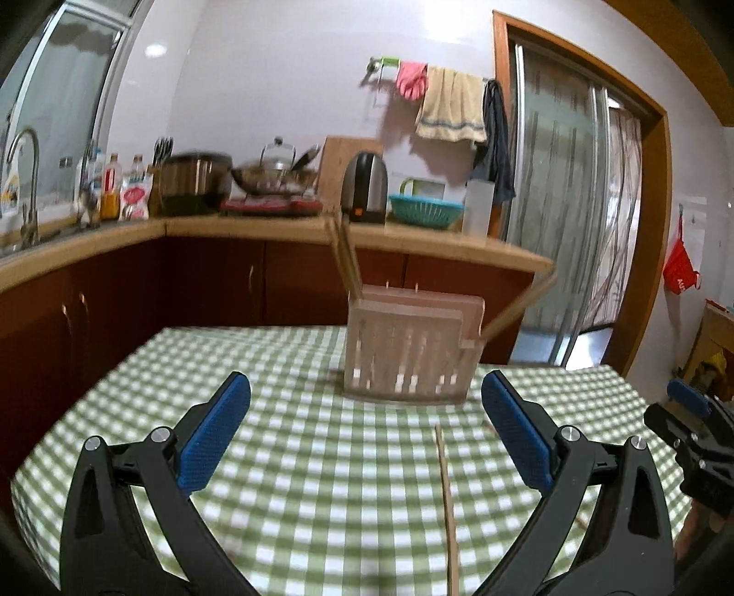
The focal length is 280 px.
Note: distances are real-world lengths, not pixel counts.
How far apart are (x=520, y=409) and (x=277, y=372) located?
39.0cm

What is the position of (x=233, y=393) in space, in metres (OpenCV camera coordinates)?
(-0.050, 0.037, 0.094)

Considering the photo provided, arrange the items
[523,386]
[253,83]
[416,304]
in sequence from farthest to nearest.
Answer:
[253,83]
[523,386]
[416,304]

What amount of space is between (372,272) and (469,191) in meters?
0.580

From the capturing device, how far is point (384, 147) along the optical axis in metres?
1.118

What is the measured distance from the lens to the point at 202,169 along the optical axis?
77.7 centimetres

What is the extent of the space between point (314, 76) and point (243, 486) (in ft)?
4.786

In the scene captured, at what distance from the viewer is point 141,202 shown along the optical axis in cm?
76.9

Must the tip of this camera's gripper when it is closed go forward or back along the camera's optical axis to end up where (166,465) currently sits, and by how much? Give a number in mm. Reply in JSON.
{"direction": "back", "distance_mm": 79}

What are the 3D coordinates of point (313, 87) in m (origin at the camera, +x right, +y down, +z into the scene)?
(-0.245, -0.967, 1.034)

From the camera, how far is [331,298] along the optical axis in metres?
0.737

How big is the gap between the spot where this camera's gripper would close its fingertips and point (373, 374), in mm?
235

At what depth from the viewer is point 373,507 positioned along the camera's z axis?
0.707 ft

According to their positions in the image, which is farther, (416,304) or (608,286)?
(608,286)

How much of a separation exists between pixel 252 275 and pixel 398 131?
0.885 m

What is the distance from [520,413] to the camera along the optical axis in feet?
0.264

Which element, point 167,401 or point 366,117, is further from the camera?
point 366,117

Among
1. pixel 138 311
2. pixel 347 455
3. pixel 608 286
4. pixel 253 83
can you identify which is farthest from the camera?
pixel 608 286

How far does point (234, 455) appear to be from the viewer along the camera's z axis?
249mm

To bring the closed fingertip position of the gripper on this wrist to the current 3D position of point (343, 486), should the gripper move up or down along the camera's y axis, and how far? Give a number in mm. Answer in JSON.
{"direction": "down", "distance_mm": 157}

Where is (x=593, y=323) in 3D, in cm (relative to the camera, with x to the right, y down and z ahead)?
(173.2, 21.0, 163.3)

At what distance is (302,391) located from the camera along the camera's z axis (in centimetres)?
37.8

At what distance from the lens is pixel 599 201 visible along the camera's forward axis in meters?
1.200

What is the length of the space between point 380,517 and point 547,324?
71.44 inches

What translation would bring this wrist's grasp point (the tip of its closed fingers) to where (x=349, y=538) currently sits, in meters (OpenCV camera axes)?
(-0.015, 0.178, 0.049)

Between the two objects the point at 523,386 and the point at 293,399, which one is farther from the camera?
the point at 523,386

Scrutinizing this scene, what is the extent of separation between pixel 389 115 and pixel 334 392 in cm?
116.7
